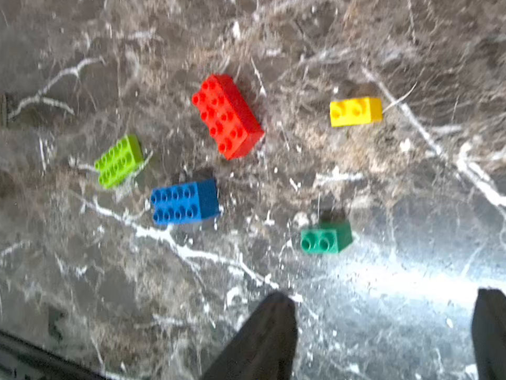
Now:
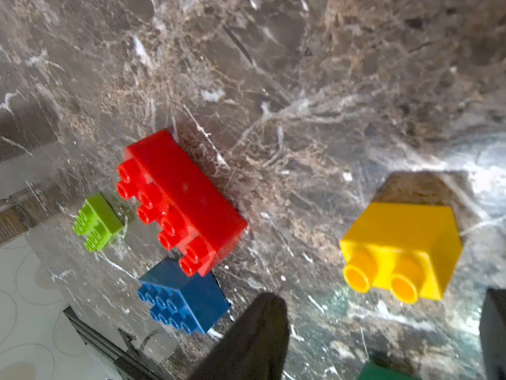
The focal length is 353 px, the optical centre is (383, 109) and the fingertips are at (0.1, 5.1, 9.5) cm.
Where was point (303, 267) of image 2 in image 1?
[293, 156]
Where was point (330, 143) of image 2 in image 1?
[331, 73]
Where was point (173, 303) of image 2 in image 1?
[185, 197]
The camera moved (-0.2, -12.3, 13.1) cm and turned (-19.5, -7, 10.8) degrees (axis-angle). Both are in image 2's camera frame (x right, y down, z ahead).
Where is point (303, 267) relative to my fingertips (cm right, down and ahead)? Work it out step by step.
Same point in image 1: (293, 156)
Lens distortion: small
Without the rotation = (293, 156) rotated by (19.5, 7, -10.8) degrees = (336, 47)
Disparity in y = 47 − 267 = -220 px
Pixels from centre = 47 − 109 = -62 px
Depth = (focal length × move down − pixels from centre × move ahead) / disparity = (353 × (-12.3) − (-62) × 13.1) / (-220) = (-4341.9 − (-812.2)) / (-220) = -3529.7 / (-220) = 16.0 cm
Right of the camera ≈ -3.7 cm
Down from the camera ≈ 6.7 cm
From the fingertips = (right, down, depth) − fingertips = (-3.7, 6.7, 16.0) − (0.1, 5.1, 9.5) = (-3.8, 1.6, 6.5) cm
Between the fingers? no
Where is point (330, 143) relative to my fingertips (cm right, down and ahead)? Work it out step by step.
Same point in image 1: (331, 73)
Lens distortion: small
Without the rotation = (331, 73) rotated by (19.5, 7, -10.8) degrees = (354, -48)
Disparity in y = -48 − 143 = -191 px
Pixels from centre = -48 − 109 = -157 px
Depth = (focal length × move down − pixels from centre × move ahead) / disparity = (353 × (-12.3) − (-157) × 13.1) / (-191) = (-4341.9 − (-2056.7)) / (-191) = -2285.2 / (-191) = 12.0 cm
Right of the camera = (x − centre x) × depth / focal length = (330 − 383) × 12.0 / 353 = -1.8 cm
Down from the camera = (y − centre y) × depth / focal length = (143 − 109) × 12.0 / 353 = 1.2 cm
From the fingertips = (right, down, depth) − fingertips = (-1.8, 1.2, 12.0) − (0.1, 5.1, 9.5) = (-1.9, -3.9, 2.5) cm
Between the fingers? no
